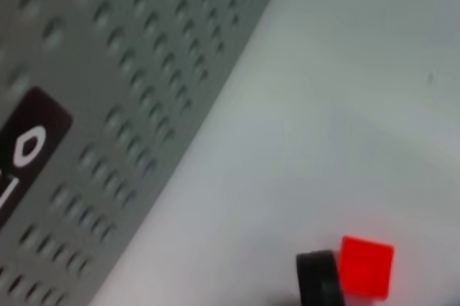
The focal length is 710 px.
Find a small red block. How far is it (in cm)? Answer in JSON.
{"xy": [363, 260], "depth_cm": 21.0}
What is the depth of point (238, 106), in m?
0.240
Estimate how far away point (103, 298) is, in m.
0.217
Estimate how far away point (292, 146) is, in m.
0.235
